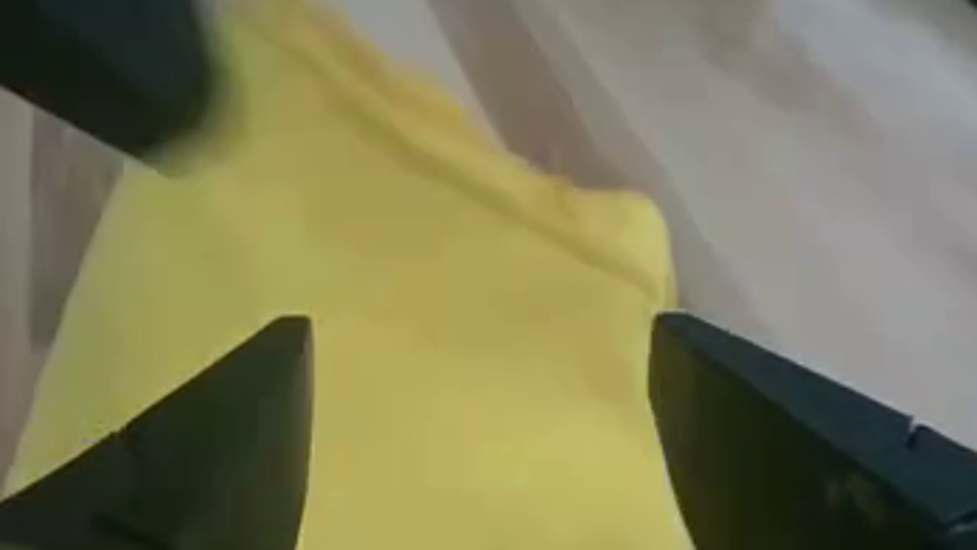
Q: What two moves in the plane normal to the approach direction would put the TCP in line with the yellow towel located at <394, 385> (centimetres)?
A: 1.2 cm to the left and 5.4 cm down.
Q: How far must you still advance to be level with the yellow towel located at <394, 385> (centimetres)?
A: Around 7.4 cm forward.
